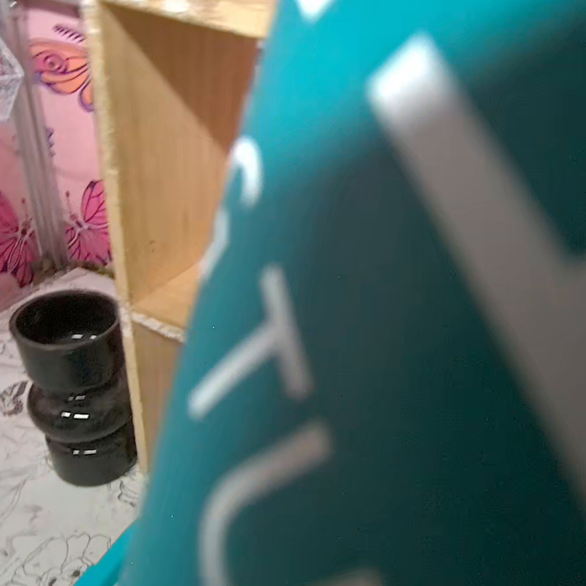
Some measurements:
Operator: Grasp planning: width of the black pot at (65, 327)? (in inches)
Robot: Approx. 3.6 inches.
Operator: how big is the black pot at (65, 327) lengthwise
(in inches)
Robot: Approx. 7.5 inches.
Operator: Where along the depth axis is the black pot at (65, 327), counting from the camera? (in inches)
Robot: Approx. 17.2 inches.
